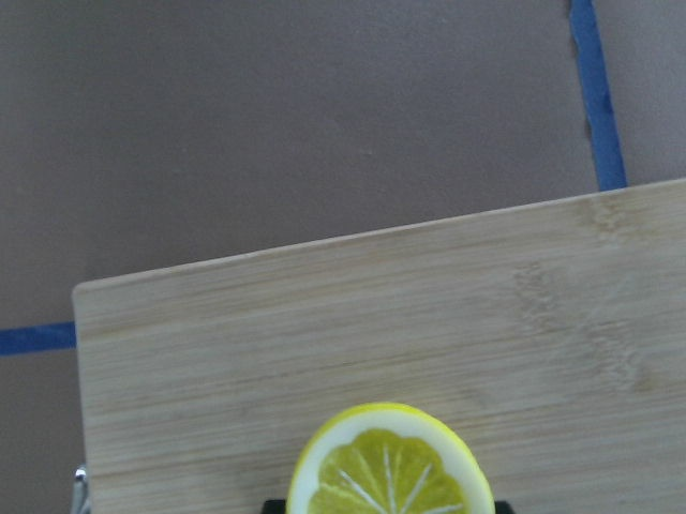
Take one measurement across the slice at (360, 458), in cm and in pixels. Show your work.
True span ≈ 4.6 cm
Endpoints: (299, 458), (474, 458)
Span in pixels = 474 − 299 = 175 px
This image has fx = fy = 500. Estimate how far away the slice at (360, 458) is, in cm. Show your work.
Depth = focal length × true span / span in pixels = 500 × 4.6 / 175 = 13.1 cm
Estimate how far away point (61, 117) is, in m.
0.203
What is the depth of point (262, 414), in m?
0.167
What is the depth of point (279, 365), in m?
0.168
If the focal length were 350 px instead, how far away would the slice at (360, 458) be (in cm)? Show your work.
Depth = focal length × true span / span in pixels = 350 × 4.6 / 175 = 9.2 cm
